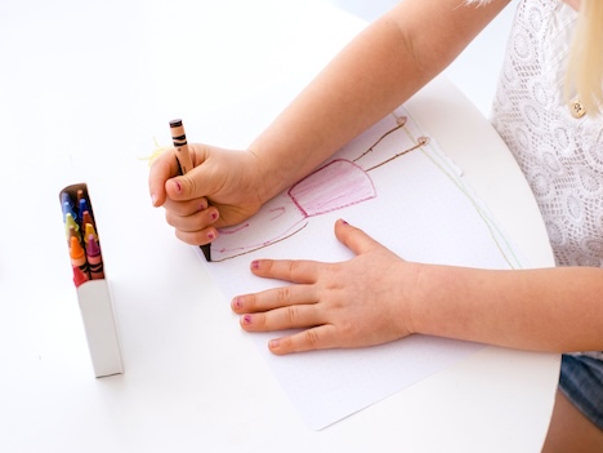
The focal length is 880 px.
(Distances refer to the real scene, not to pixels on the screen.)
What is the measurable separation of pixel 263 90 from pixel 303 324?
24 centimetres

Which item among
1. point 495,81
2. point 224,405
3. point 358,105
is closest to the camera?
point 224,405

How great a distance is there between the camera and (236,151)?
718 mm

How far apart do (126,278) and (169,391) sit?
104mm

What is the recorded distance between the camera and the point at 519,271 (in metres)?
0.64

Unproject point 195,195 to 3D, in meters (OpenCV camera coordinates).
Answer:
(-0.08, -0.02, 0.67)

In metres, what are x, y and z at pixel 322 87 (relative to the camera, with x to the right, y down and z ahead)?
(0.02, -0.12, 0.75)

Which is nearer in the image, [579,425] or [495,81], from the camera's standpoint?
[579,425]

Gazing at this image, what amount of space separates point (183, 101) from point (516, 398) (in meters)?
0.37

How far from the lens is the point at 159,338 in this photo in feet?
2.07

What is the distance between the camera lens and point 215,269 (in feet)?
2.21

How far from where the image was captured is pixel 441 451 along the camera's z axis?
571 millimetres

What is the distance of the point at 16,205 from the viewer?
0.70 meters

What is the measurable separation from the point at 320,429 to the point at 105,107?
1.12ft

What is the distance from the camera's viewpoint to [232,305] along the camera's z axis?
2.11ft

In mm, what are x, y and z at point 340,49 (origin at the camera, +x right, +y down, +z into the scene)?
(36, -160, 801)

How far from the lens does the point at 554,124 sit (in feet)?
2.50

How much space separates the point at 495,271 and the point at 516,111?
22 cm

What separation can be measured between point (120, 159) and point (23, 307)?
15 cm

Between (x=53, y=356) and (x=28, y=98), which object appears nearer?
(x=53, y=356)

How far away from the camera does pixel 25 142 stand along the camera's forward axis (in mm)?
732

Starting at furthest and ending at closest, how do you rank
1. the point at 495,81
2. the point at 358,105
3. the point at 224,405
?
the point at 495,81 → the point at 358,105 → the point at 224,405

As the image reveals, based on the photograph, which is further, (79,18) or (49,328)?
(79,18)
